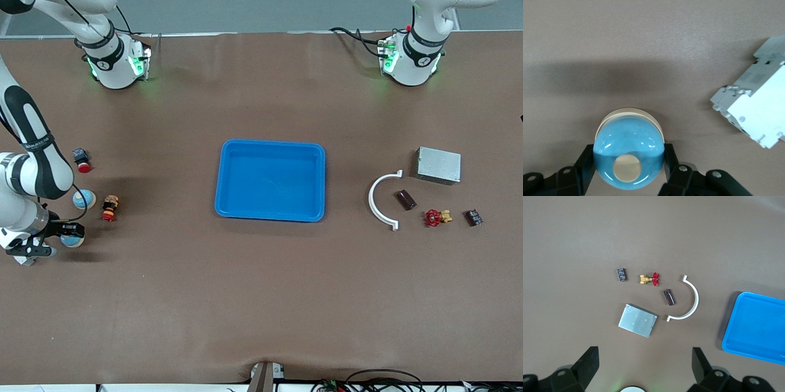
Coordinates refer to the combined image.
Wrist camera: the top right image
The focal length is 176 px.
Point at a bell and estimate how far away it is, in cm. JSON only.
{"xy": [629, 156], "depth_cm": 12.1}
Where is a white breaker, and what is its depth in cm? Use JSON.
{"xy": [755, 110], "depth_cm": 11.9}
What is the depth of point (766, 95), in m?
0.117
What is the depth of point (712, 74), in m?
0.151
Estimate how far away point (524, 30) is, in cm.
15.0
